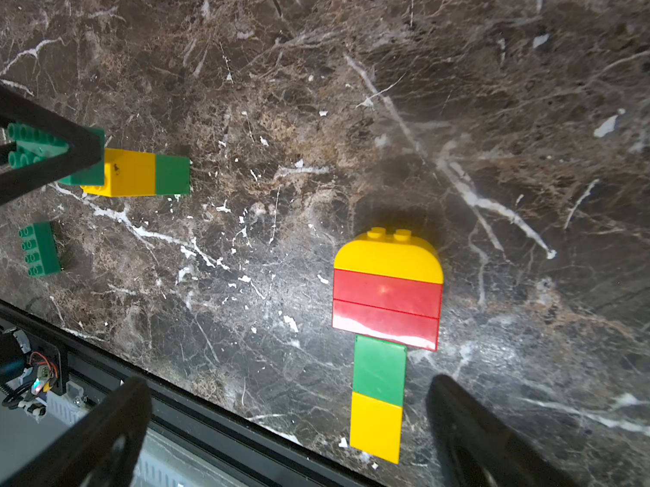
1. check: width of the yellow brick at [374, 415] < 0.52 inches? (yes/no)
no
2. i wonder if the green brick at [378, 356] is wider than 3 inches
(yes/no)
no
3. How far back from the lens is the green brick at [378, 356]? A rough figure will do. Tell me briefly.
I'd say 7 inches.
